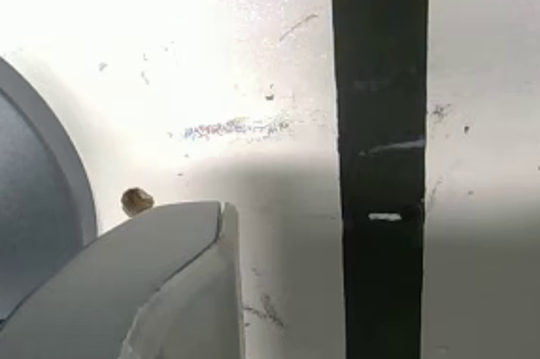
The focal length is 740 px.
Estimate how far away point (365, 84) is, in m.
0.165
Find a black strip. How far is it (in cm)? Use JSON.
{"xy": [380, 125], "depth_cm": 17.0}
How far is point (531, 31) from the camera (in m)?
0.153
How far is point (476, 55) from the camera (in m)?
0.158
